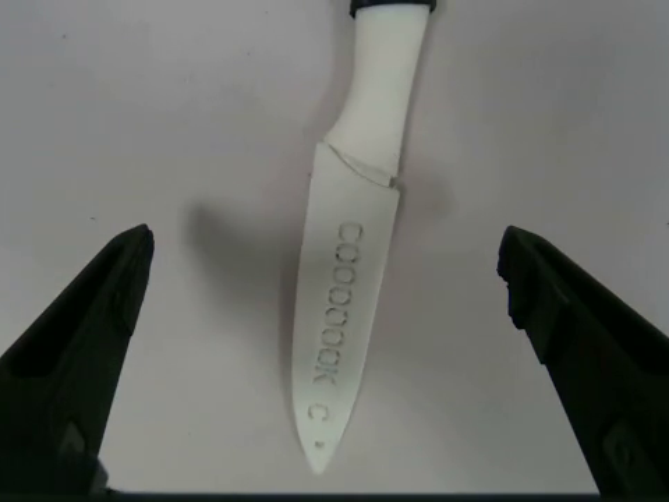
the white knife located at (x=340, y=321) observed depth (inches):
5.3
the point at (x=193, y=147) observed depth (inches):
4.9
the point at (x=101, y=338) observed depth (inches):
3.3
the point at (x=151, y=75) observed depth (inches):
4.6
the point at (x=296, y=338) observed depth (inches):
5.4
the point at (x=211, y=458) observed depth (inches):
6.0
